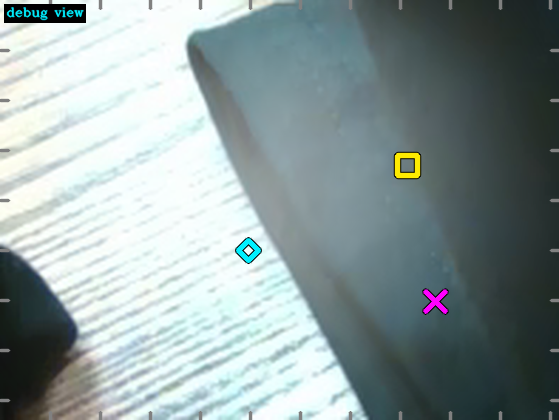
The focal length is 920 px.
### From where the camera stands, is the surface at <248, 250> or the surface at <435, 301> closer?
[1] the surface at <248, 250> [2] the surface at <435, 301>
2

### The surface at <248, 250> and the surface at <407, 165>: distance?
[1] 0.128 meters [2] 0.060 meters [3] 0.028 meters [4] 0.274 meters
3

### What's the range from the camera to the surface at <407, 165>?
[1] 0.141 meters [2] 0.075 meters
1

